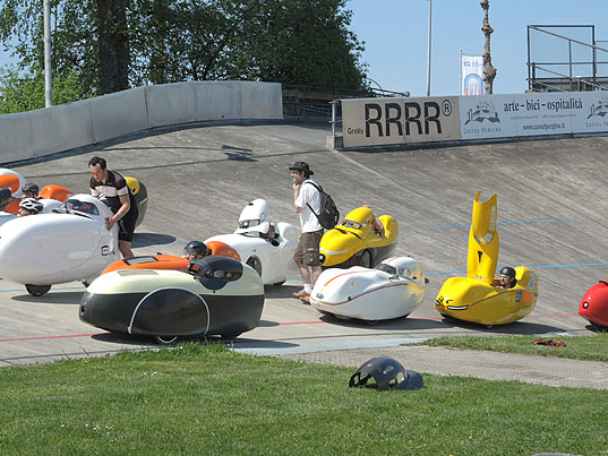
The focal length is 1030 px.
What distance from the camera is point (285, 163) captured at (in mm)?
27051

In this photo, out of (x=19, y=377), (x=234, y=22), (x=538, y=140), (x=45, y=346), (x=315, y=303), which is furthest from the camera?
(x=234, y=22)

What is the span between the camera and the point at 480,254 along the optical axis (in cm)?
1623

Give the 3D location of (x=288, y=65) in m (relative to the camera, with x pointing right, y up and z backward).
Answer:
(-0.73, 7.51, -47.54)

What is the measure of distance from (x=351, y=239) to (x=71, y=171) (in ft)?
31.9

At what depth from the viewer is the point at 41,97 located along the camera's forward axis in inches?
2069

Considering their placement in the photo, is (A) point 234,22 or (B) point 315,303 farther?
(A) point 234,22

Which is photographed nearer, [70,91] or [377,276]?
[377,276]

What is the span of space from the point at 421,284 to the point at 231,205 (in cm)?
814

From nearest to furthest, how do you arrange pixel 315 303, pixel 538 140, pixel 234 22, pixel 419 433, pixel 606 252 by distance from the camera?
pixel 419 433, pixel 315 303, pixel 606 252, pixel 538 140, pixel 234 22

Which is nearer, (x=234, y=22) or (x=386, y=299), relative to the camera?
(x=386, y=299)

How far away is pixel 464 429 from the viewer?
23.2 ft

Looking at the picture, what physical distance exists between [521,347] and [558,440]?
18.4ft

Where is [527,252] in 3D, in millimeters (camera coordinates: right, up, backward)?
(4926, -549, -22948)

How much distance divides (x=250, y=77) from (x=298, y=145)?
18.4 metres

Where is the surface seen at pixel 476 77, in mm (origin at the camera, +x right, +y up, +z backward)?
(10160, 8894, -61123)

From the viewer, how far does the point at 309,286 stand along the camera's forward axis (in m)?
15.3

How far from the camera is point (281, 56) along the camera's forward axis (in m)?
47.4

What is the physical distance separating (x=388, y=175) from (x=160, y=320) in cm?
1784

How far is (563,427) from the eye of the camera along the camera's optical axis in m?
7.22

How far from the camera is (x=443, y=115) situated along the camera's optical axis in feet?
109

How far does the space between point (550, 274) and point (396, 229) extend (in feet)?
17.5

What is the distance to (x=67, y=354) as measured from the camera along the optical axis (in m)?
10.1
